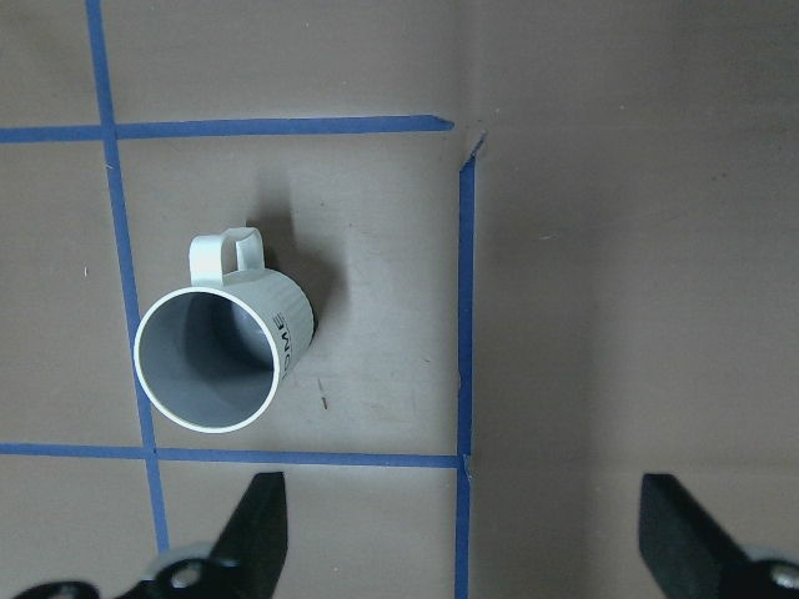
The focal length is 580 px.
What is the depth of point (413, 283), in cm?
39.6
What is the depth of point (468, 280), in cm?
39.2
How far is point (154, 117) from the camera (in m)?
0.384
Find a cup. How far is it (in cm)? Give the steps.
Pixel: (217, 343)
Opposite edges: (168, 417), (267, 269)
Size in pixels = √((267 - 168)² + (417 - 269)²) = 178 px
Real size ≈ 11.1 cm
Distance = focal length · real size / size in pixels = 580 · 11.1 / 178 = 36.2 cm
